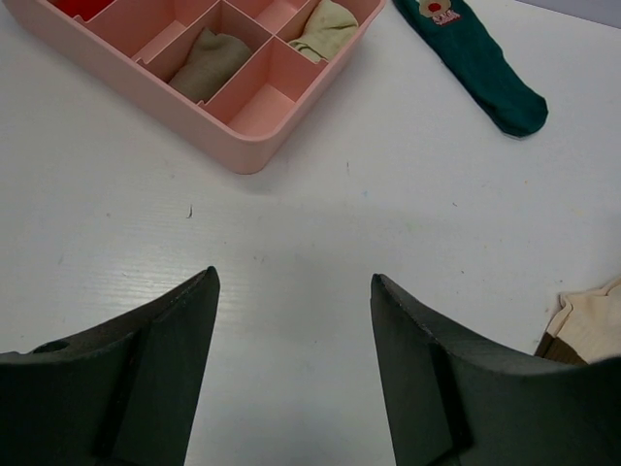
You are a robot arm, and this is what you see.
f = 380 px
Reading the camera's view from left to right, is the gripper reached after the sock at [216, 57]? yes
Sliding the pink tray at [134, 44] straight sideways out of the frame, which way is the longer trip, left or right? right
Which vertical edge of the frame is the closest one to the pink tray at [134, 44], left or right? left
